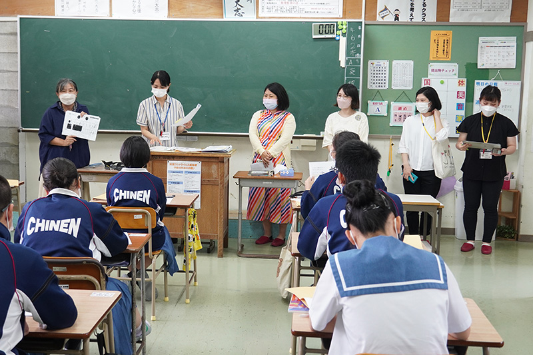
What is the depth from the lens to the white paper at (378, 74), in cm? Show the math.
Opposite edges: (378, 60), (378, 89)
True size parallel to the image plane ≈ 31.5 cm
Apparent size = 89 − 60 = 29 px
Focal length ≈ 540 px
Distance from the camera = focal length × true size ÷ apparent size = 540 × 31.5 ÷ 29 = 586.6 cm
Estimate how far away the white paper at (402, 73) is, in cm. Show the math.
Opposite edges: (402, 60), (402, 89)
True size parallel to the image plane ≈ 31.2 cm
Apparent size = 89 − 60 = 29 px
Distance from the camera = focal length × true size ÷ apparent size = 540 × 31.2 ÷ 29 = 581.0 cm
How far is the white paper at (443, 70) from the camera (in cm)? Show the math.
Opposite edges: (428, 70), (458, 70)
True size parallel to the image plane ≈ 32.1 cm
Apparent size = 458 − 428 = 30 px
Distance from the camera = focal length × true size ÷ apparent size = 540 × 32.1 ÷ 30 = 577.8 cm
